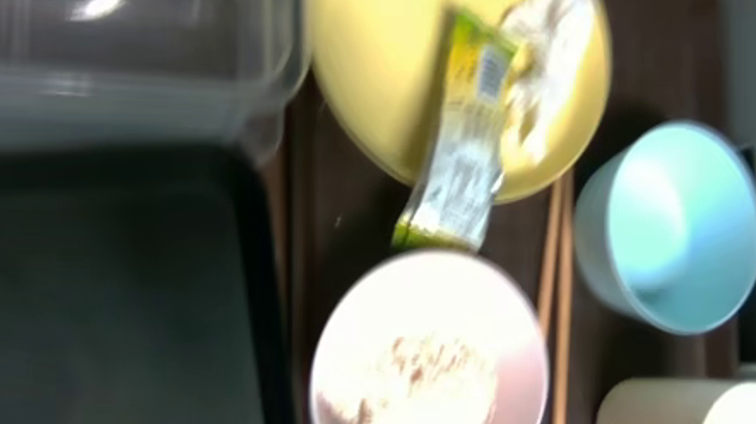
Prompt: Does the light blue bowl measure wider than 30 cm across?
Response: Nope.

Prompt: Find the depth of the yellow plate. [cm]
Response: 30.1

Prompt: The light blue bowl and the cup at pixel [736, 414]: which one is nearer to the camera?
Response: cup

